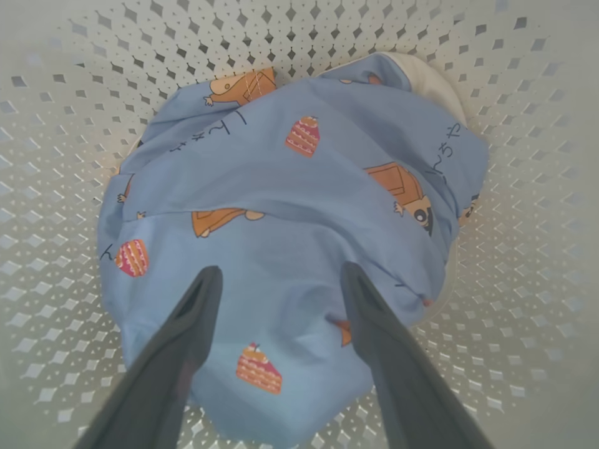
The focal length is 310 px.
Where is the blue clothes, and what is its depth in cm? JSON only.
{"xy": [291, 188], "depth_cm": 14.3}
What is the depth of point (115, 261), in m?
0.163
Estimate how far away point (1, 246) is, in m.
0.135
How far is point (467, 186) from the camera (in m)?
0.188
